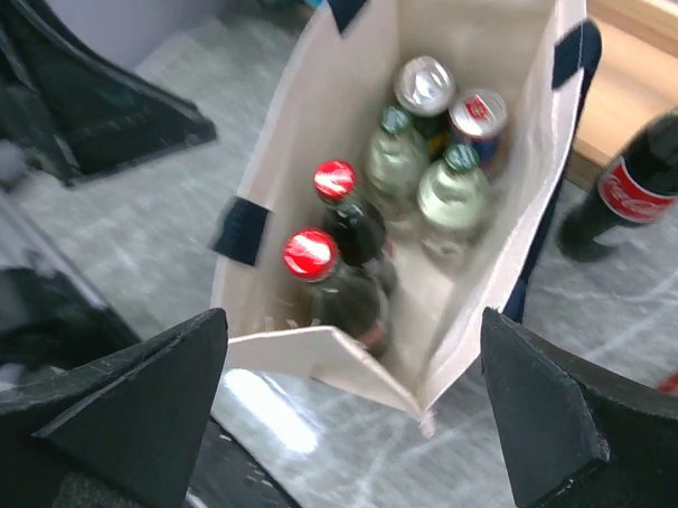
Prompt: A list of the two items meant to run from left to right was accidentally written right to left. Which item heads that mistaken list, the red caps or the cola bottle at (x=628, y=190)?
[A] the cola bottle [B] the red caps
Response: A

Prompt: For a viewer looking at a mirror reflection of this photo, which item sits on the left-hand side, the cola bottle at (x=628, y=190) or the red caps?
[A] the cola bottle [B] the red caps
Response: A

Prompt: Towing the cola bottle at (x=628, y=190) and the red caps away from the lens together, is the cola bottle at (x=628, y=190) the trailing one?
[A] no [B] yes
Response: A

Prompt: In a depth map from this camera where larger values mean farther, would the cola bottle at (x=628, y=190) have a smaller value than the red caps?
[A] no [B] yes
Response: A

